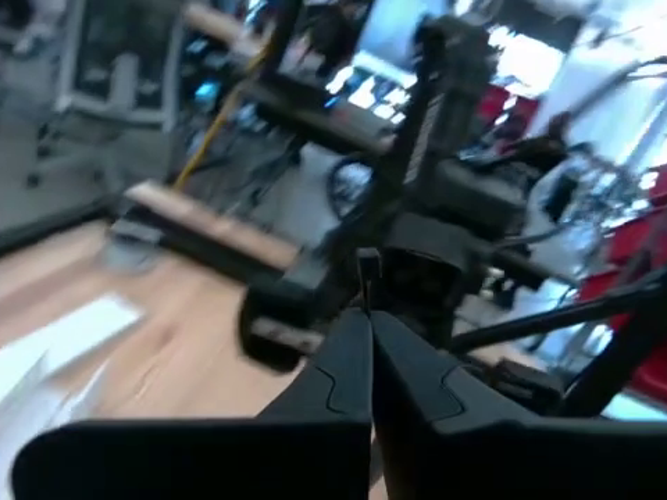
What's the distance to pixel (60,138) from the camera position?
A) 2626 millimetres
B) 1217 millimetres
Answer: A
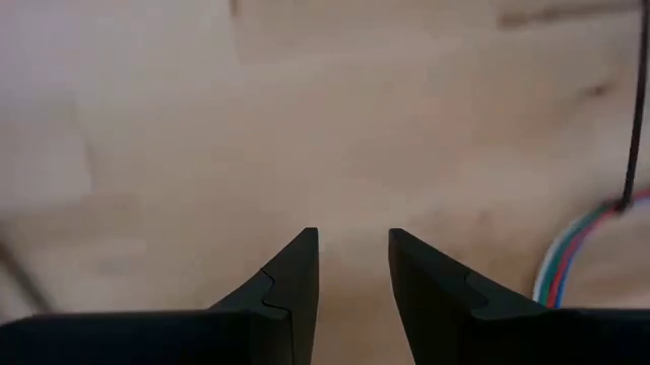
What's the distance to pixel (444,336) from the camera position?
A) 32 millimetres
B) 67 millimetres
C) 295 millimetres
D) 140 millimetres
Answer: B
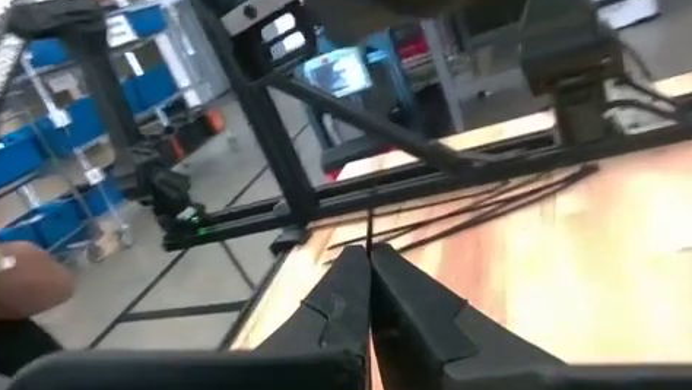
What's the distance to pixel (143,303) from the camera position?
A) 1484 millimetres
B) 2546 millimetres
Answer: B
